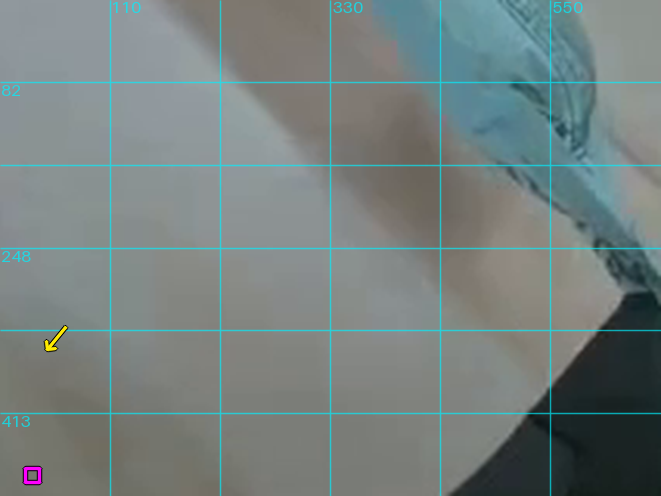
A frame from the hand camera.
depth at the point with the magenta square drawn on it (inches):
6.5
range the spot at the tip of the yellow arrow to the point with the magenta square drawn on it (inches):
0.7
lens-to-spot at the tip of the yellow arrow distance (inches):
6.5
